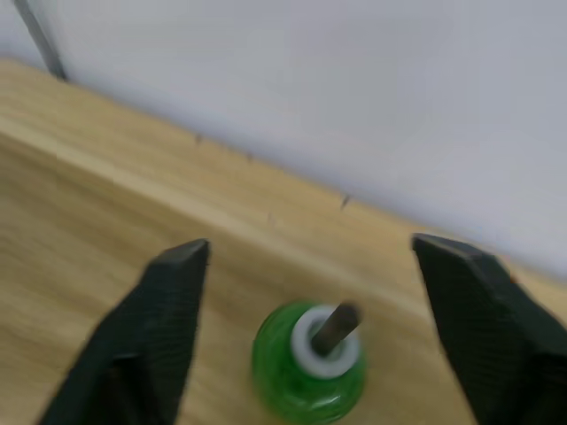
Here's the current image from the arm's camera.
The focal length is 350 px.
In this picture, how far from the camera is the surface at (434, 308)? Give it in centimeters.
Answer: 9.0 cm or so.
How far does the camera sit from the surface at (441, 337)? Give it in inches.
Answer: It's roughly 3.3 in from the lens.
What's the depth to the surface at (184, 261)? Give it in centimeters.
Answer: Depth: 8.1 cm.
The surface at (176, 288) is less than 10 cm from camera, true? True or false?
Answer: true
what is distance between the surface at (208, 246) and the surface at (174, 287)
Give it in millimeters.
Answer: 32 mm or so.
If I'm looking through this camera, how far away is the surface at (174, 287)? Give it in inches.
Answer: 2.8 in from the camera.
